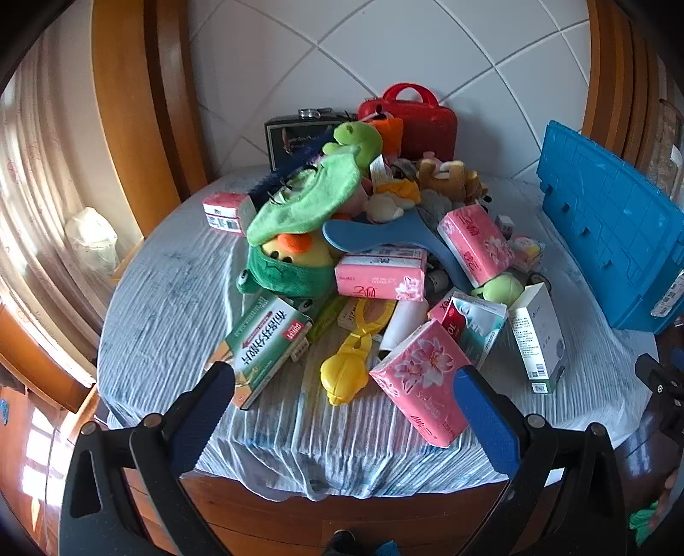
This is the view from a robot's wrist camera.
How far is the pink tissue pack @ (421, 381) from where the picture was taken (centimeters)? 23.7 cm
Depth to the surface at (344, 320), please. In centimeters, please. 35.6 cm
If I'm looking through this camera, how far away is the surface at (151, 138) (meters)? 0.581 m
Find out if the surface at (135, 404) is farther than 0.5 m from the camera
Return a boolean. false
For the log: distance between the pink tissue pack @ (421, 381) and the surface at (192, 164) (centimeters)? 91.7 cm
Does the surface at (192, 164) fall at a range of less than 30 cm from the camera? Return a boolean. false
